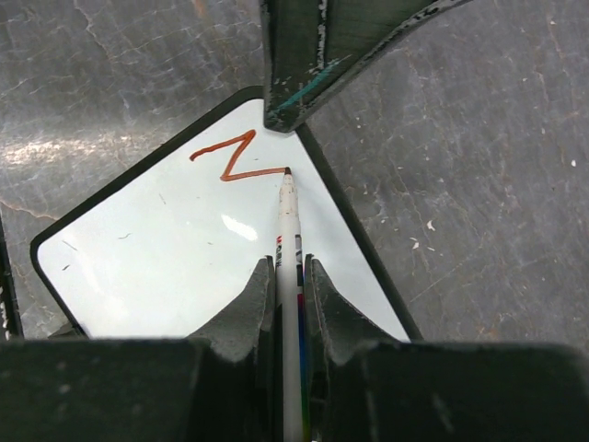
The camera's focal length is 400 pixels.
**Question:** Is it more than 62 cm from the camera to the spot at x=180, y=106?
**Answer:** no

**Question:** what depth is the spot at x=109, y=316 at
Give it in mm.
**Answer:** Looking through the camera, the spot at x=109, y=316 is about 258 mm away.

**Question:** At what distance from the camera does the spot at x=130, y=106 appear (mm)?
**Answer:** The camera is separated from the spot at x=130, y=106 by 309 mm.

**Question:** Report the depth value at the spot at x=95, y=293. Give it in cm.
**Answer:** In camera coordinates, the spot at x=95, y=293 has a depth of 25.6 cm.

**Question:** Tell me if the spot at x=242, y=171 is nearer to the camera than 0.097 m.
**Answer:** no

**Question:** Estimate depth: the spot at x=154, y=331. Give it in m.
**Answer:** The z-distance from the camera to the spot at x=154, y=331 is 0.250 m.

